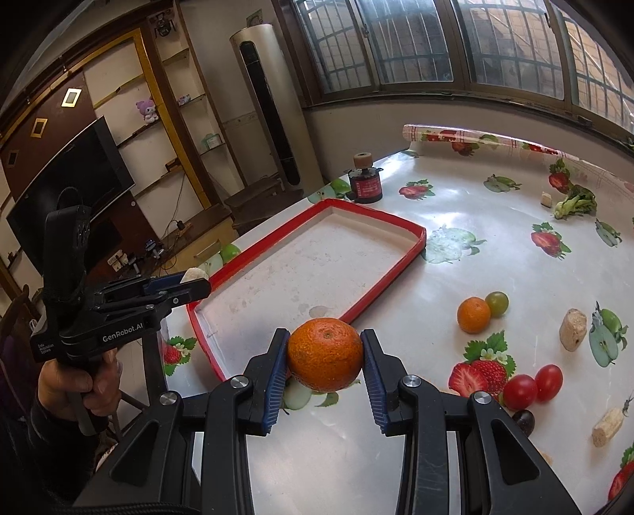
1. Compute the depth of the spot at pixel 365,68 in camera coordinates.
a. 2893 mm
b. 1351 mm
b
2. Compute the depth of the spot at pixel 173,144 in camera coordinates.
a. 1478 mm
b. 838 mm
a
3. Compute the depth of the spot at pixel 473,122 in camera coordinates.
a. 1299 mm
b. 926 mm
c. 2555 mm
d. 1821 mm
b
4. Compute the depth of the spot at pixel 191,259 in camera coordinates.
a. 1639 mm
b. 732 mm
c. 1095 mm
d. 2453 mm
a
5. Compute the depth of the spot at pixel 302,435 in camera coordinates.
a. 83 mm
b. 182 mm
b
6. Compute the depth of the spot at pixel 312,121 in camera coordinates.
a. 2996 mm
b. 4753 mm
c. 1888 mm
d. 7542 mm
c
